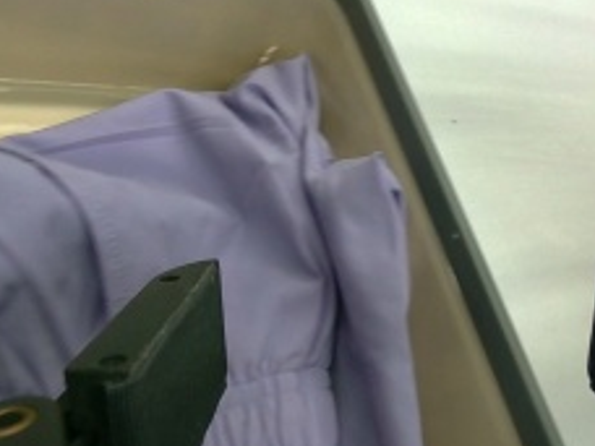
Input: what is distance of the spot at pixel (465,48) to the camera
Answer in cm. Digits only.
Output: 38.4
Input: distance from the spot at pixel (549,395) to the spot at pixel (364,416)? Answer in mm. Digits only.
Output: 135
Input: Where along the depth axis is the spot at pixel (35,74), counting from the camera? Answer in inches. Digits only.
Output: 9.4
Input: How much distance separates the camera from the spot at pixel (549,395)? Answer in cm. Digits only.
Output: 26.5
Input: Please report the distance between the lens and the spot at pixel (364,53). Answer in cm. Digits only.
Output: 20.7
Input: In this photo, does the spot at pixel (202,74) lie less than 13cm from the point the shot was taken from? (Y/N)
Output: N
